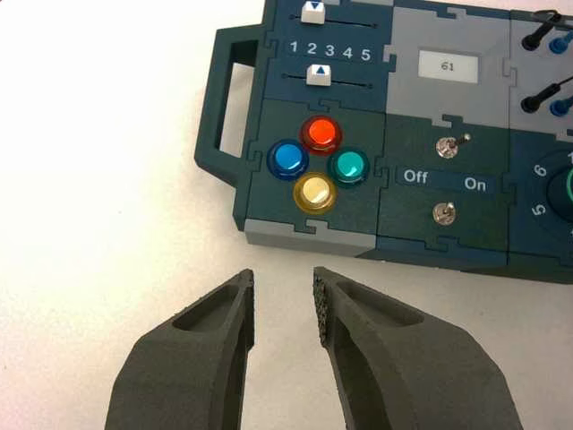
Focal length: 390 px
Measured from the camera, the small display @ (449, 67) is 33.2 centimetres away.
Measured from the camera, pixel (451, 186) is 31.3 centimetres away.
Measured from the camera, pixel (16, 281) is 35.5 centimetres away.
